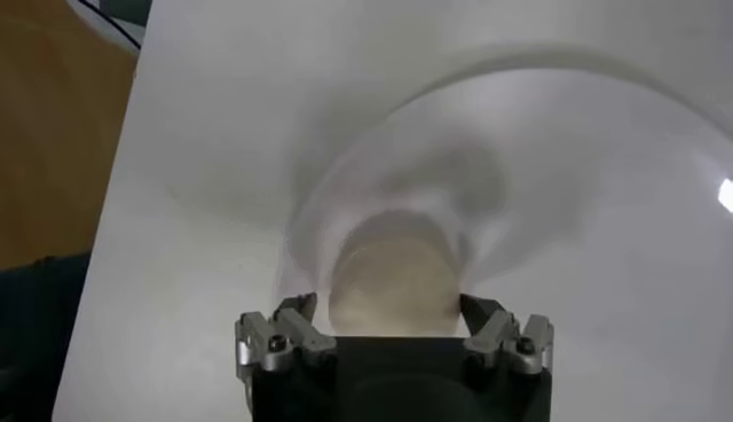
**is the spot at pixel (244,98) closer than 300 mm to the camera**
yes

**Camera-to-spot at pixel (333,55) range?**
Approximately 240 mm.

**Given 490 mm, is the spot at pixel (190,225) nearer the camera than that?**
yes

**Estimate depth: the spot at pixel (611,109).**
218 mm or so.

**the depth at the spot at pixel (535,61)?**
Roughly 236 mm from the viewpoint.

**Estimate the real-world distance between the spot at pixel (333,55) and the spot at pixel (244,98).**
Just about 65 mm.

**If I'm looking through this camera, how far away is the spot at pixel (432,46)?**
Looks like 237 mm.

